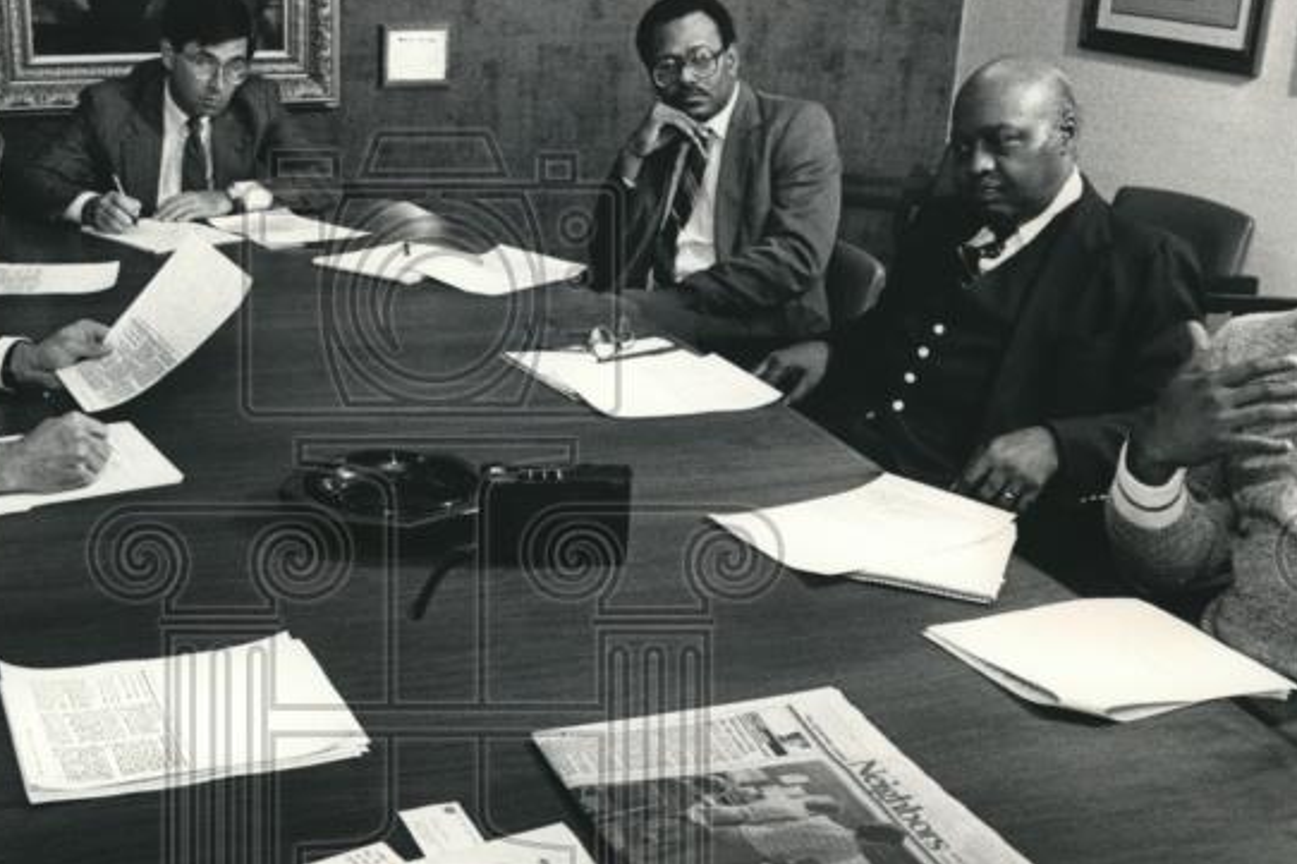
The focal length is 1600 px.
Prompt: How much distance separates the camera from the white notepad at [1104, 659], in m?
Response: 1.20 meters from the camera.

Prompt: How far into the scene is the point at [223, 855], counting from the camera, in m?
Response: 1.02 meters or so.

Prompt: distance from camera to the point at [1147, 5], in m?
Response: I'd estimate 1.56 meters.

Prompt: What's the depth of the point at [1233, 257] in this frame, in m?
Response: Estimated at 1.58 meters.

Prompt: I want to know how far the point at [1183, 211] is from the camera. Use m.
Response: Looks like 1.65 meters.

